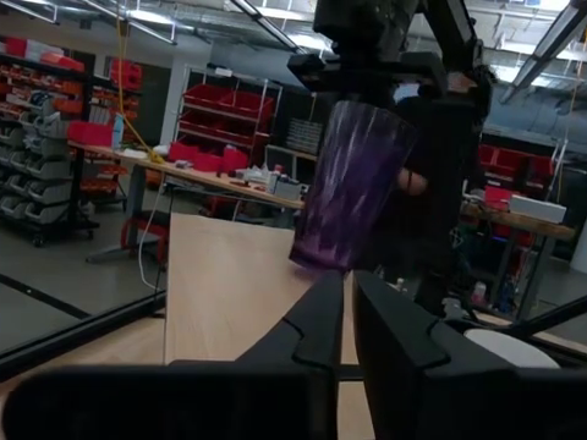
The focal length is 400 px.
Given pixel <102, 104> and pixel <251, 187>, the farther one from the lens is pixel <102, 104>.
Pixel <187, 128> appears at a camera distance of 478 cm.
The picture puts pixel <220, 174> at a depth of 313 cm.
From the lens, pixel <539, 20> is about 377 cm away.
Seen from the camera, pixel <276, 174> lies at a depth of 276 cm.
The camera sees pixel <0, 230> at a depth of 339 cm.
The Euclidean distance from pixel <220, 174> to pixel <187, 128> measures 193 cm.
The estimated distance from pixel <0, 230> to pixel <251, 187> is 227 cm.
